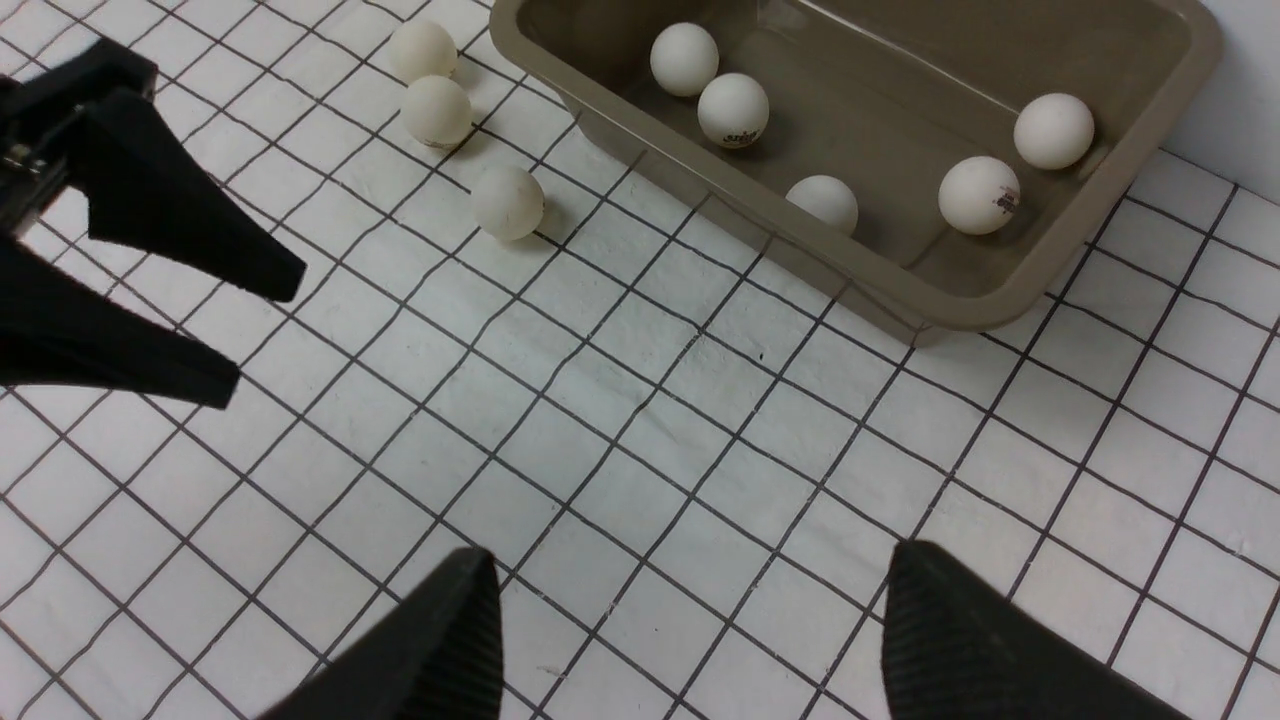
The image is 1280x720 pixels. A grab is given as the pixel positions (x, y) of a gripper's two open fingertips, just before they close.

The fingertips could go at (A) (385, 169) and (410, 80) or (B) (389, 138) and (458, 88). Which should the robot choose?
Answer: B

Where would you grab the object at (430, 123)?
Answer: [[402, 155], [472, 86]]

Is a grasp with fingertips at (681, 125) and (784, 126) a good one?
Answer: Yes

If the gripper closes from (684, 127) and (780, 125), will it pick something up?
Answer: Yes

